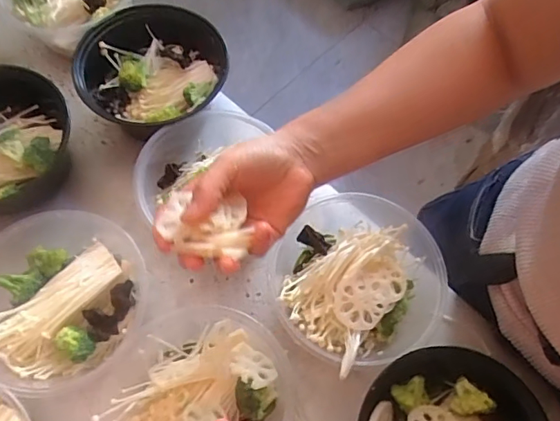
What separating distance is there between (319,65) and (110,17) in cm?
130.0

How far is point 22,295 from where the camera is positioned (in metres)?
0.474

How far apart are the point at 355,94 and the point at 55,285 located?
1.092 ft

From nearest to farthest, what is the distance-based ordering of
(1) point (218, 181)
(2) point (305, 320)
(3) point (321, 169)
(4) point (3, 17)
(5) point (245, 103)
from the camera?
(1) point (218, 181), (3) point (321, 169), (2) point (305, 320), (4) point (3, 17), (5) point (245, 103)

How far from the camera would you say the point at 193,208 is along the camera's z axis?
361mm

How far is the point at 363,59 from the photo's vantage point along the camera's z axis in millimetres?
1873

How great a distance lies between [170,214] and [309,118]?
0.462ft

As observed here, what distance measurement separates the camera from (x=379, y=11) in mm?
1905

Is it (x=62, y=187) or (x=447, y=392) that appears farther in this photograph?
(x=62, y=187)

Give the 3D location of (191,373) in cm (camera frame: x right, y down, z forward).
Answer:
(-8.0, 14.6, 44.4)

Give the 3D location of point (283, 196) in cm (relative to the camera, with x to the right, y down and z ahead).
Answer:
(0.3, -1.1, 40.6)

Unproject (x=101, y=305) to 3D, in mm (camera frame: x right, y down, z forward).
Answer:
(-173, 92, 481)

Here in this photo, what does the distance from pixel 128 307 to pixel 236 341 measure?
11.1 centimetres

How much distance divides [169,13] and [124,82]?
3.85 inches

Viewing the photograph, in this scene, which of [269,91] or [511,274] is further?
[269,91]

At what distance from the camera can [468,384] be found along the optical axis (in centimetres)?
45.8

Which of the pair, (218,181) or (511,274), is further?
(511,274)

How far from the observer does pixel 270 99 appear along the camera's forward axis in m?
1.701

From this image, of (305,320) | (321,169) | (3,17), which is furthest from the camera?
(3,17)

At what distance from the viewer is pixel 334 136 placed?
0.412 meters

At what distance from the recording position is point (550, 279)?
1.348ft

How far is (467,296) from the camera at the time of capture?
21.45 inches

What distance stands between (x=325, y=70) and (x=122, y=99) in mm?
1321
